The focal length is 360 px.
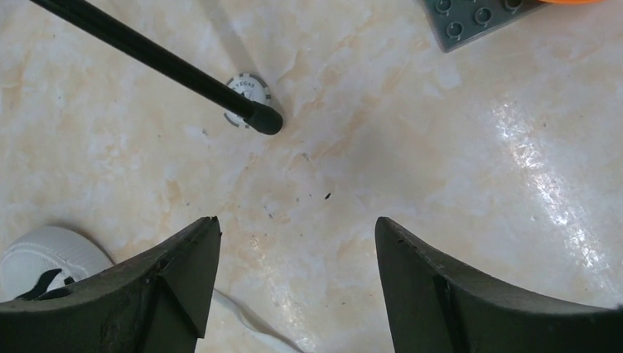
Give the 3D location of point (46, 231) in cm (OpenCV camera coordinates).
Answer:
(-23.5, 4.9, 30.9)

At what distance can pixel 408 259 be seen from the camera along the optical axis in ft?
0.342

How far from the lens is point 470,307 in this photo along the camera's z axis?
66 mm

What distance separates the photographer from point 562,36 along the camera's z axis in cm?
20.1

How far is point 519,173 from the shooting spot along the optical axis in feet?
0.703

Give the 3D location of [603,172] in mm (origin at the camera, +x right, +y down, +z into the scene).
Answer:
(164, -2, 202)

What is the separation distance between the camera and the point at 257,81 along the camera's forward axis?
257 millimetres

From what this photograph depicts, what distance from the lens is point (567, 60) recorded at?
0.662 ft

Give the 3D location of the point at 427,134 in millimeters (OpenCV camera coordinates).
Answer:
(73, -26, 228)

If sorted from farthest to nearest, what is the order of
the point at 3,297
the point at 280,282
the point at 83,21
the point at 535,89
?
the point at 3,297 → the point at 280,282 → the point at 535,89 → the point at 83,21

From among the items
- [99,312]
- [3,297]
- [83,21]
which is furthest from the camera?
[3,297]

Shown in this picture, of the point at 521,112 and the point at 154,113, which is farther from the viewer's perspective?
the point at 154,113

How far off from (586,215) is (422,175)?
0.306 feet

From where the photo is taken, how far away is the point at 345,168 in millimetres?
246

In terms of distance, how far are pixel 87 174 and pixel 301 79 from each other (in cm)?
21.8

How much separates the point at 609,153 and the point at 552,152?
0.027 meters

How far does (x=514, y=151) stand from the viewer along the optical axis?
0.214m

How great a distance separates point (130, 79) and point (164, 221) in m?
0.122

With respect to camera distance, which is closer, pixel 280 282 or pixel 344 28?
pixel 344 28

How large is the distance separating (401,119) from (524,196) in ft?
0.284

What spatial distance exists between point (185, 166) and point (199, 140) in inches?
1.00

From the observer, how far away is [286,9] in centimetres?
24.8

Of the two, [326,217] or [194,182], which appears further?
[194,182]
